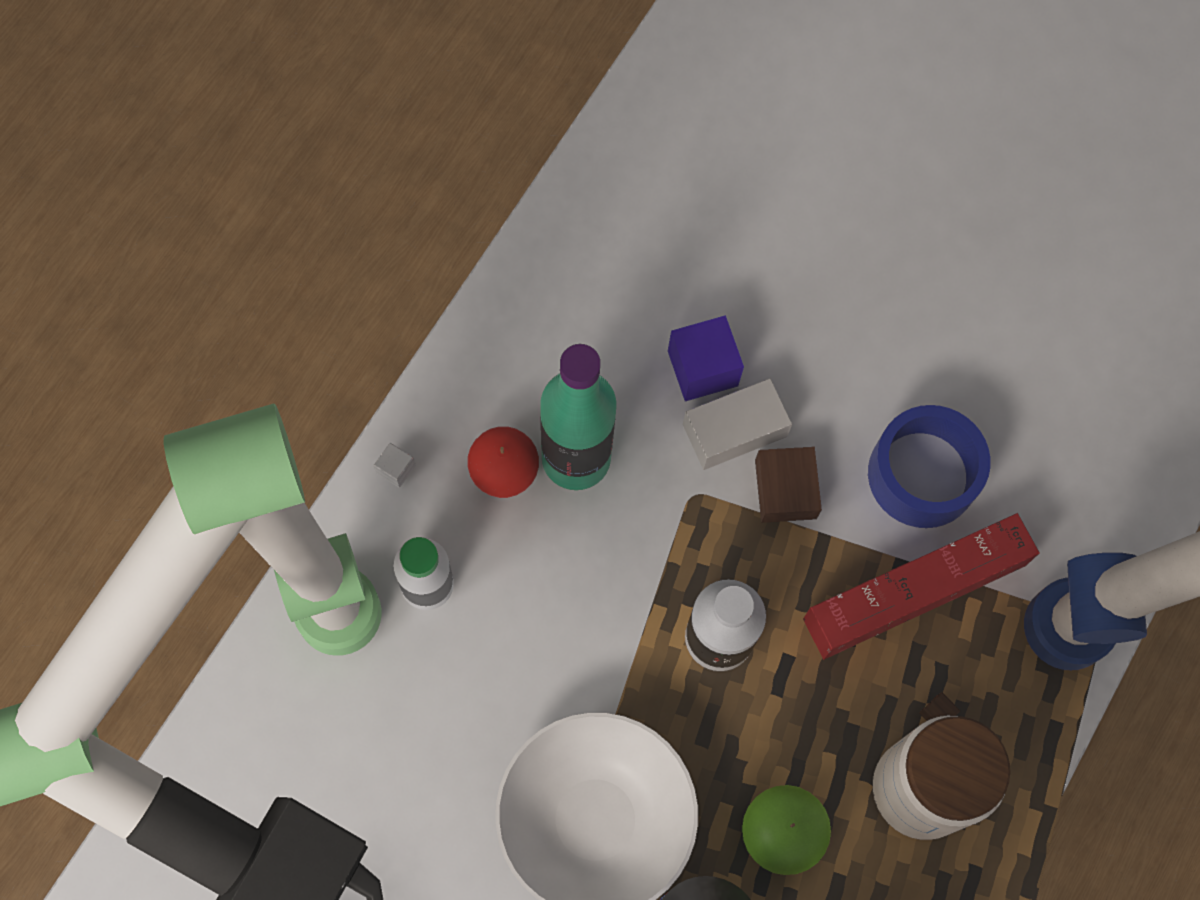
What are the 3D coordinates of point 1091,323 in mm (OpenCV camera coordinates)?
(438, -113, 1534)

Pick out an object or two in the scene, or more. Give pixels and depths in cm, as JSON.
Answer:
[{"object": "bottle", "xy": [577, 421], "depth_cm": 132.5}, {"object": "bowl", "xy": [596, 811], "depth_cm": 138.9}]

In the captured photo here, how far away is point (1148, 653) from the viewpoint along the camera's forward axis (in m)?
2.292

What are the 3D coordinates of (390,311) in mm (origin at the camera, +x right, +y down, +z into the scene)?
(-294, -194, 2412)

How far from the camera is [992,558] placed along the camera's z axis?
55.81 inches

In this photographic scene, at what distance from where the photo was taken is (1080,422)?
4.940 feet

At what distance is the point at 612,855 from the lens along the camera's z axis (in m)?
1.379

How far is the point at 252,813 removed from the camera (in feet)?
4.546

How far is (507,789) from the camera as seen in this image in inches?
53.41

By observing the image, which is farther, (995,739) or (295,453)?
(295,453)

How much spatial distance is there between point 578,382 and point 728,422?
23.6 cm

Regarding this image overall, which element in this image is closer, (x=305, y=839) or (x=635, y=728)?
(x=305, y=839)

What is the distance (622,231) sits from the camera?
1550mm

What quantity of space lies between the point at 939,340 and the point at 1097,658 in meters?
0.311

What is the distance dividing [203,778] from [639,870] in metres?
0.360

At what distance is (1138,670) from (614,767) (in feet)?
3.715

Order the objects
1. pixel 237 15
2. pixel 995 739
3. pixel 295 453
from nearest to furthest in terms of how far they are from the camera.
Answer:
pixel 995 739 < pixel 295 453 < pixel 237 15

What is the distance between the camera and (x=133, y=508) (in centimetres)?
231.6
